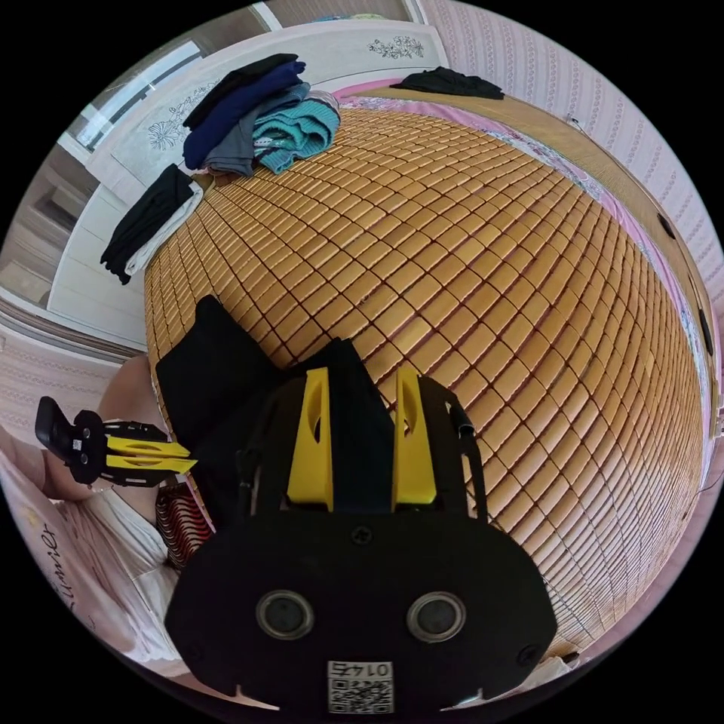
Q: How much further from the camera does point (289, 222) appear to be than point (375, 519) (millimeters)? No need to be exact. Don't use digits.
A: two hundred three millimetres
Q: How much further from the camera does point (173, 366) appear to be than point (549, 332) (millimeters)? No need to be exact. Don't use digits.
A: fifty-six millimetres
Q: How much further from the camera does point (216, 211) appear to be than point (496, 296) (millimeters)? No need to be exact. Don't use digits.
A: one hundred thirty-three millimetres
